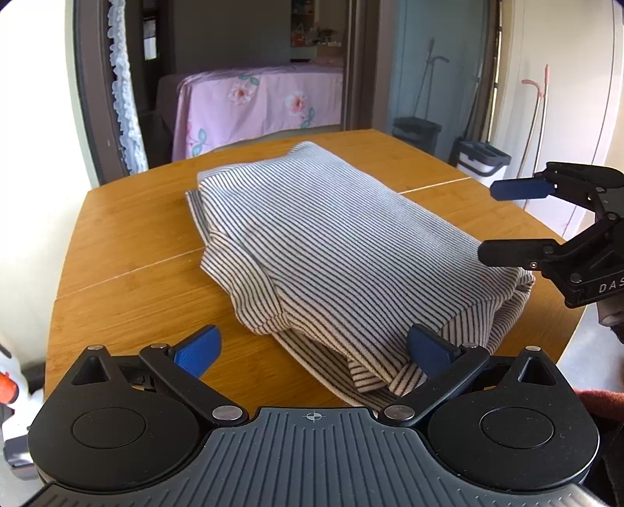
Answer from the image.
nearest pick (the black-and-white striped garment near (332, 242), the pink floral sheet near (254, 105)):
The black-and-white striped garment
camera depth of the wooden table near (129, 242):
26.8cm
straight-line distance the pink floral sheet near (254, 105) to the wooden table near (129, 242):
114.2cm
